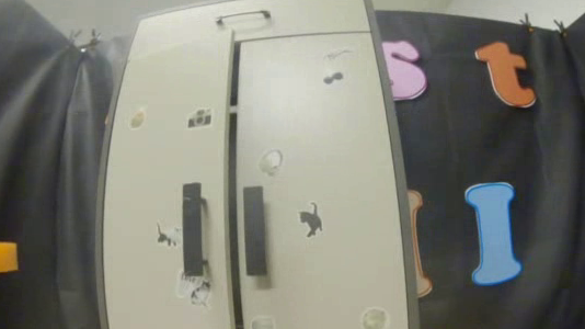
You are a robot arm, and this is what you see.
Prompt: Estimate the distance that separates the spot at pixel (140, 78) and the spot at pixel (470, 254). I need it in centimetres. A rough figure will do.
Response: 92 centimeters

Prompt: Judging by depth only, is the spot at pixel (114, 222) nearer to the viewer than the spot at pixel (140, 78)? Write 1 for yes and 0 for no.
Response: 1

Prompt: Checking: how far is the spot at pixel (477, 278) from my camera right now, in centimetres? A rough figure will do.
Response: 80 centimeters

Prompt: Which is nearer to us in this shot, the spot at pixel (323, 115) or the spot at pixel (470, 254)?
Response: the spot at pixel (323, 115)

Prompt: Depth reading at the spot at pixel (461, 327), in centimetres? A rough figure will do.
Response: 77 centimeters

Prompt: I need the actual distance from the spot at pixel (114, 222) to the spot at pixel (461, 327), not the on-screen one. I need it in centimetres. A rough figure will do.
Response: 88 centimeters

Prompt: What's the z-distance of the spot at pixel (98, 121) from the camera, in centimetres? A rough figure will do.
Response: 91 centimeters

